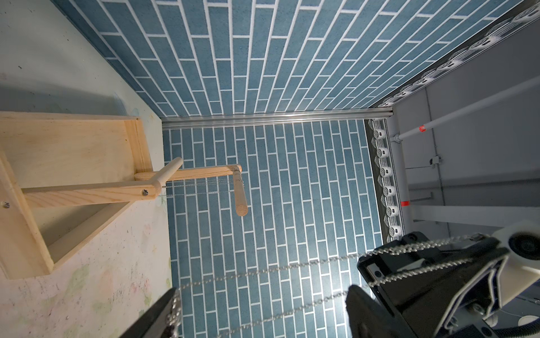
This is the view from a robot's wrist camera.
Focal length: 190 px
- For the next grasp on the stand at pixel column 88, row 192, shift left or shift right?
- left
- Estimate how much forward motion is left before the fingertips draw even with the stand at pixel column 88, row 192.
- 100 millimeters
